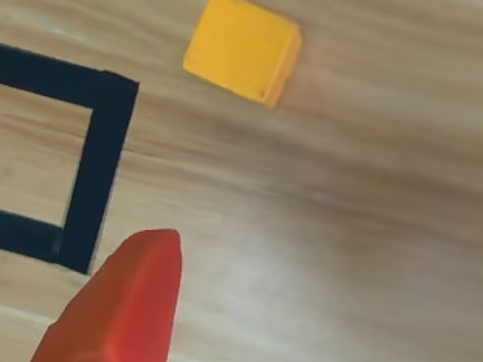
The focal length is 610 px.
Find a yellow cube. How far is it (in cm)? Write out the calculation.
Pixel: (244, 47)
Opposite edges: (227, 88), (261, 8)
Size in the image = √((261 - 227)² + (88 - 8)²) = 87 px
True size ≈ 3.8 cm
Depth = focal length · true size / size in the image = 610 · 3.8 / 87 = 26.6 cm
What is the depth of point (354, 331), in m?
0.313
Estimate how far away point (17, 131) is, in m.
0.308
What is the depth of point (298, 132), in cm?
30.7
